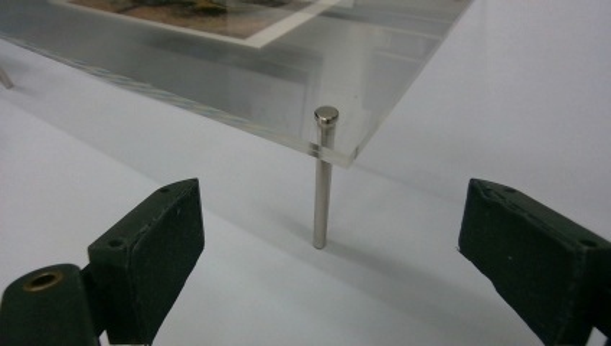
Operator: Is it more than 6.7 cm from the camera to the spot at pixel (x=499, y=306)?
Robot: Yes
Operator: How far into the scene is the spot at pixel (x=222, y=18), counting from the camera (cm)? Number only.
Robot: 19.0
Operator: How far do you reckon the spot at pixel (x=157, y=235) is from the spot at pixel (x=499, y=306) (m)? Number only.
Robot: 0.129
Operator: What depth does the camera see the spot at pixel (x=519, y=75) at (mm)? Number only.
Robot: 196
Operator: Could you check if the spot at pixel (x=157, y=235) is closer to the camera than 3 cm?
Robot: No
